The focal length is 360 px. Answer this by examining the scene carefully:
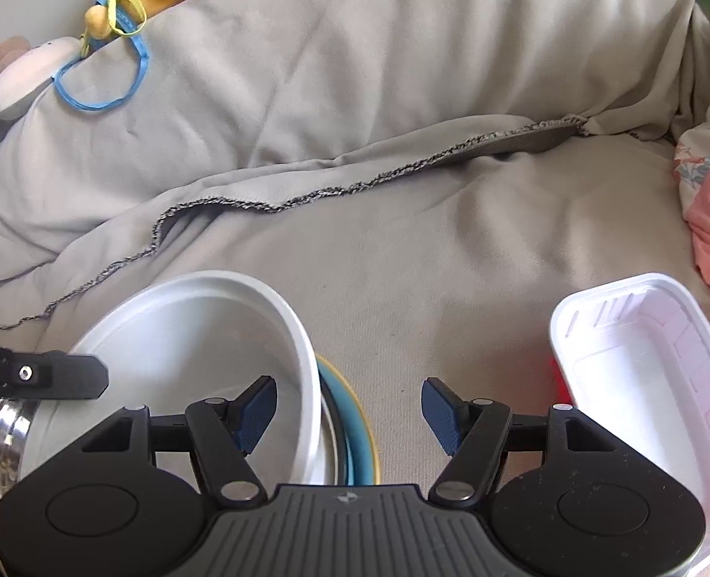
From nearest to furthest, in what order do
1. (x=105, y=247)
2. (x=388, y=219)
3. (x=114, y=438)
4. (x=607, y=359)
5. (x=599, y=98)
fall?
1. (x=114, y=438)
2. (x=607, y=359)
3. (x=388, y=219)
4. (x=599, y=98)
5. (x=105, y=247)

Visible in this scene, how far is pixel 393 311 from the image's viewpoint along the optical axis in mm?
255

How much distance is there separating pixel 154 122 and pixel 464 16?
1.326 ft

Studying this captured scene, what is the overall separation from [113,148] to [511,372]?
540mm

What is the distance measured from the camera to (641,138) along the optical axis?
350 mm

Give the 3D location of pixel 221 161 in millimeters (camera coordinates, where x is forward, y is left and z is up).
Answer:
(437, 175, 168)

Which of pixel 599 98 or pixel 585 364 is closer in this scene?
pixel 585 364

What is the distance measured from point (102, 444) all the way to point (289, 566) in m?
0.054

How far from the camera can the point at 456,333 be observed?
23.0cm

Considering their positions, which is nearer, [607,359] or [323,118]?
[607,359]

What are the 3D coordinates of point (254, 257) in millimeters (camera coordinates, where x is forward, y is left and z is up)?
(336, 95, 30)

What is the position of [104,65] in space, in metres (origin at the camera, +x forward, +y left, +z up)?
(0.331, 0.331, 0.302)

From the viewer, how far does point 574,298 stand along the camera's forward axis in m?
0.180

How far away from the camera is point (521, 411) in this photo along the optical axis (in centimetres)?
18.5

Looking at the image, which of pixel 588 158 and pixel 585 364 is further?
pixel 588 158

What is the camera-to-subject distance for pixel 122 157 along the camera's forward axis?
414mm

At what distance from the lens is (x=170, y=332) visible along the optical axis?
0.141 metres

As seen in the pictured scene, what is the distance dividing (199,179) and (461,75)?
14.32 inches

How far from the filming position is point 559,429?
7.1cm

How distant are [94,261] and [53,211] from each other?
0.136 metres

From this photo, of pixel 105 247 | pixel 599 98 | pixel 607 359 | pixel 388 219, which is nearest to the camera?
pixel 607 359

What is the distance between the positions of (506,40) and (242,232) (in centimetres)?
38.3

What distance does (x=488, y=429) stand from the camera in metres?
0.077
